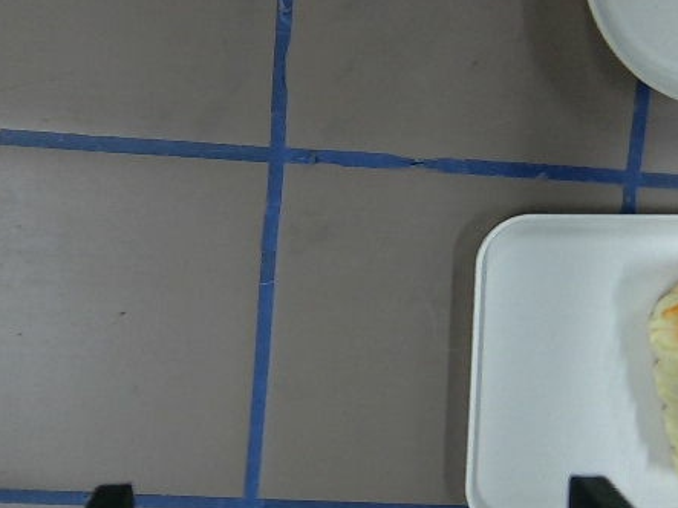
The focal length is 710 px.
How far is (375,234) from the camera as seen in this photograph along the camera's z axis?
473 millimetres

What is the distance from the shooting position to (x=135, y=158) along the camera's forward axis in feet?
1.47

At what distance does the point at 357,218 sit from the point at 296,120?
0.08m

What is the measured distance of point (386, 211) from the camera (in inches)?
18.56

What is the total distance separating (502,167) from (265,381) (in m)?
0.21

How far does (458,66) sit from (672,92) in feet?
0.45

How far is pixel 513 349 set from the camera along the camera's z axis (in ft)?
1.62

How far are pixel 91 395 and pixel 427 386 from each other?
0.748 ft

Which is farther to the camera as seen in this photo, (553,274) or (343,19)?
(553,274)

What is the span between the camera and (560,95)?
0.47 meters

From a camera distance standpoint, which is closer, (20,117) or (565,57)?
(20,117)

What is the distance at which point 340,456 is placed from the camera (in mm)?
494

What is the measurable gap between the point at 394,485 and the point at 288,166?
235 millimetres

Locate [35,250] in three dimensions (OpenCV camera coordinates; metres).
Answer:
(-0.196, -0.002, 0.447)

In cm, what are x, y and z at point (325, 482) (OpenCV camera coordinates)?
(-1.0, 15.9, 49.6)

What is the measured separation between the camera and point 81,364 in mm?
464

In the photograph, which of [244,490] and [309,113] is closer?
[309,113]

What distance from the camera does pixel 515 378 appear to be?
1.635 ft

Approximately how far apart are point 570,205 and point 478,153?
0.07 meters

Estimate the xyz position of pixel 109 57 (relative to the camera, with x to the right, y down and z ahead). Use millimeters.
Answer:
(-144, -124, 435)

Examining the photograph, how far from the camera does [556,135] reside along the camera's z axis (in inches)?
18.76
